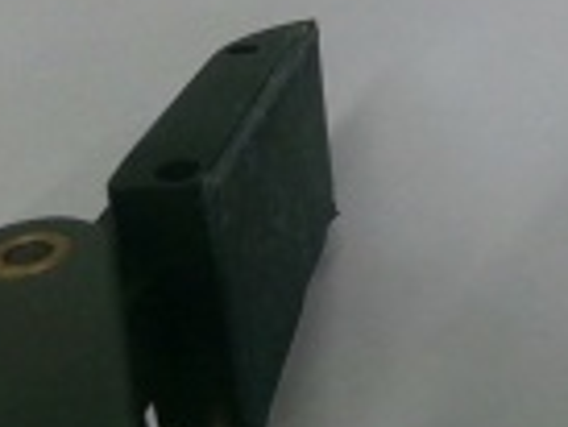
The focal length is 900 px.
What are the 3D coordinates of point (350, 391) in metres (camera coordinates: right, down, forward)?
(0.008, 0.020, 0.105)

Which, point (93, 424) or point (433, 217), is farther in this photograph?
point (433, 217)

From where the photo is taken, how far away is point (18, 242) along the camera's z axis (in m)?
0.08

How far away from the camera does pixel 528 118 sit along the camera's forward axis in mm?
113

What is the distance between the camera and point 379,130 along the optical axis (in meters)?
0.12

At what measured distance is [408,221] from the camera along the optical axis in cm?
11.1

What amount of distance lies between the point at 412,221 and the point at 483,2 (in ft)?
0.11

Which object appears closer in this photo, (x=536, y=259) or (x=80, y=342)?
(x=80, y=342)

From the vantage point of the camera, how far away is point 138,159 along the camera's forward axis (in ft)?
0.26

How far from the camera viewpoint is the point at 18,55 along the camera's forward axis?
0.12 m

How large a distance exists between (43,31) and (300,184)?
0.05m

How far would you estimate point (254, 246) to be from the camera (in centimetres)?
8.2

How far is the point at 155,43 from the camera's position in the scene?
123mm

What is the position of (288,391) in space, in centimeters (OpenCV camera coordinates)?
(0.1, 2.0, 10.6)

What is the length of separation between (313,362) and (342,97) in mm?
34

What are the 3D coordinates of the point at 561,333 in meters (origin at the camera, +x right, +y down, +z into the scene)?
(0.033, 0.014, 0.104)

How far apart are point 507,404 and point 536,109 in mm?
38

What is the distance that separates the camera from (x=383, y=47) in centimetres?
11.9

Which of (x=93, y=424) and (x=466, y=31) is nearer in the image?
(x=93, y=424)

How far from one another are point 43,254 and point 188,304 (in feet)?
0.04
